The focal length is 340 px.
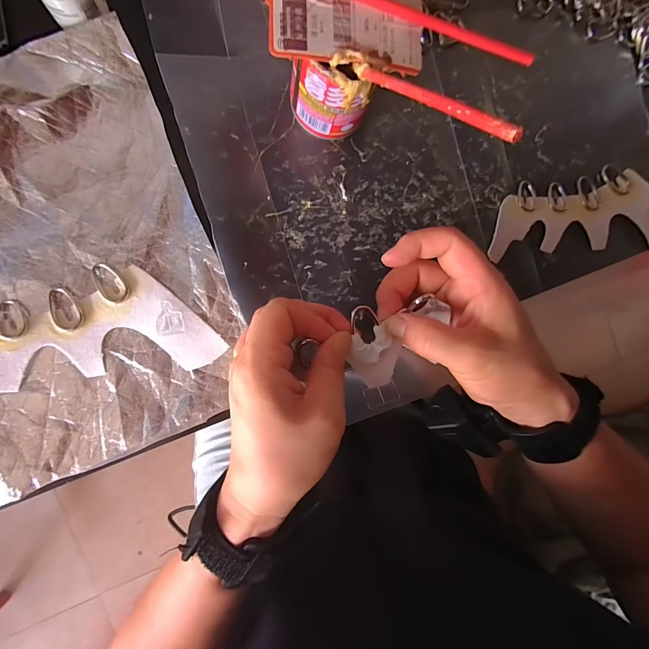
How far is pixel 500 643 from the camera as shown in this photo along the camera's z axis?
0.933 feet

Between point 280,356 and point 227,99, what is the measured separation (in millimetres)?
223

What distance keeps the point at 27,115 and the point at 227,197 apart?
0.490ft

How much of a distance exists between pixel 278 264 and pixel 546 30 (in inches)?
13.48

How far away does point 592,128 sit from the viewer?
328 mm

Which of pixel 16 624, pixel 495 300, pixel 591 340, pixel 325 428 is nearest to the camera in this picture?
pixel 325 428

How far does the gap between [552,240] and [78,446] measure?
1.430 ft

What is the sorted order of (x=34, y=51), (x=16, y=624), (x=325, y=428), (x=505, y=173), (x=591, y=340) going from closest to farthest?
1. (x=325, y=428)
2. (x=34, y=51)
3. (x=505, y=173)
4. (x=16, y=624)
5. (x=591, y=340)

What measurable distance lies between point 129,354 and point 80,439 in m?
0.071

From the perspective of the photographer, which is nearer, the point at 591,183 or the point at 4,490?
the point at 4,490

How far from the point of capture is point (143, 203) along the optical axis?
10.29 inches

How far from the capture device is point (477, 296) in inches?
7.50

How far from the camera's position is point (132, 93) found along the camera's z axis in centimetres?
25.7

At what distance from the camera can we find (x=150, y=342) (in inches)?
10.33

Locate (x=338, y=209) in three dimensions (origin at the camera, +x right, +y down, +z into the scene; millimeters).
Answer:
(12, -97, 286)

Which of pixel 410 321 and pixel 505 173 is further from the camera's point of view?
pixel 505 173

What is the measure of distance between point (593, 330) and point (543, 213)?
123.0 cm

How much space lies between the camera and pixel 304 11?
0.689ft

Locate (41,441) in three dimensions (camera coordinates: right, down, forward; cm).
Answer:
(-20.7, 8.6, 24.8)

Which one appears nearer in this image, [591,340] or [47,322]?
[47,322]

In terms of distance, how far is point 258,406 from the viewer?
0.162 meters

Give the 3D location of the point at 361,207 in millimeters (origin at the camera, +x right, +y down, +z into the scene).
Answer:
(32, -100, 290)

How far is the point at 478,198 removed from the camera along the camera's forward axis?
30.4 centimetres
